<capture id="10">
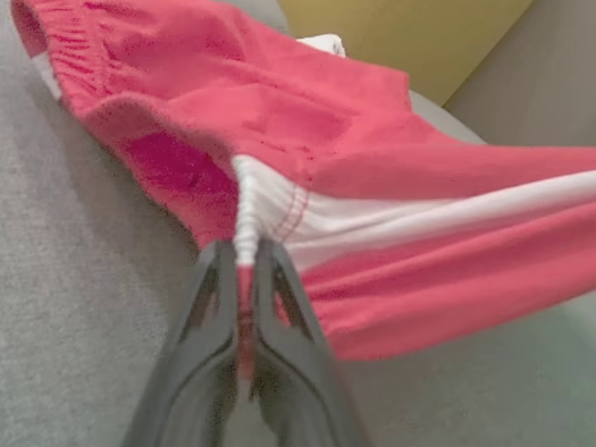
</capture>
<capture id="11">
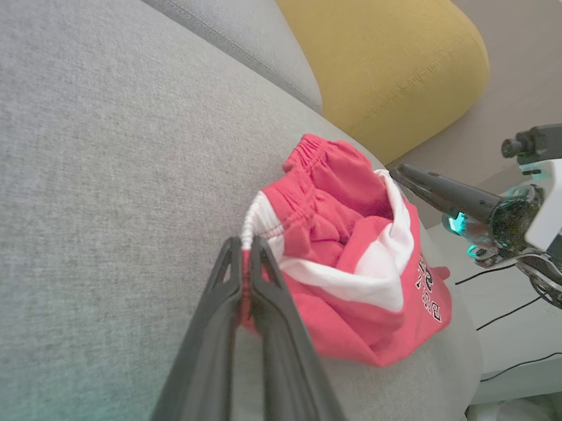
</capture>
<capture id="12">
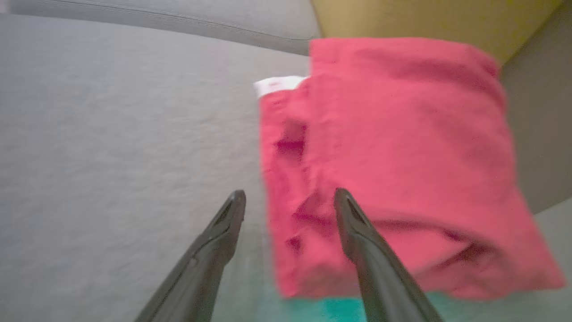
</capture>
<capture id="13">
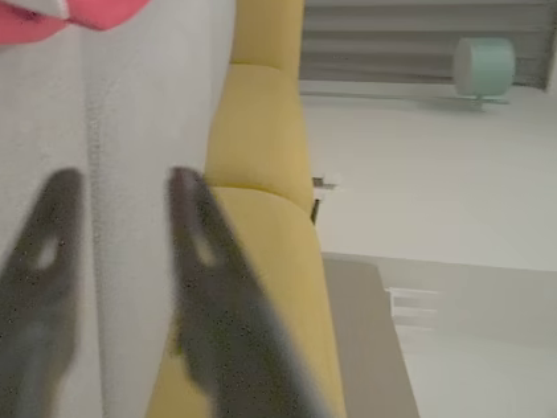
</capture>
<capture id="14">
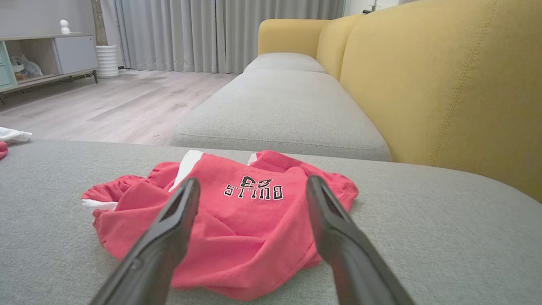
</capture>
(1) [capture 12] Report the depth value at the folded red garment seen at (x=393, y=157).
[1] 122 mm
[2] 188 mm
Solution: [1] 122 mm
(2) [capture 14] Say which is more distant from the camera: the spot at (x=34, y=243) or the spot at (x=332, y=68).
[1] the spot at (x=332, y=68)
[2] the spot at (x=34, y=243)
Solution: [1] the spot at (x=332, y=68)
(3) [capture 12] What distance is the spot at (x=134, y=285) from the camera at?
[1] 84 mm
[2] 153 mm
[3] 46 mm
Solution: [1] 84 mm
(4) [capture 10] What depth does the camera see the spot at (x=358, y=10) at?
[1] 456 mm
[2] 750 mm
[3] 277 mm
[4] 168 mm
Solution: [2] 750 mm
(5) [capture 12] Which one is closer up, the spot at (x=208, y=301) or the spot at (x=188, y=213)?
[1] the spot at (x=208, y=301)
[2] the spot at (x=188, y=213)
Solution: [1] the spot at (x=208, y=301)
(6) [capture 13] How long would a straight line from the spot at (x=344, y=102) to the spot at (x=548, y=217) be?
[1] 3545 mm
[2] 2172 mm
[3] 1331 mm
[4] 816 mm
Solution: [3] 1331 mm
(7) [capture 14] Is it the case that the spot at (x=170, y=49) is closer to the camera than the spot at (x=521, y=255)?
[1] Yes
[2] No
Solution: [2] No
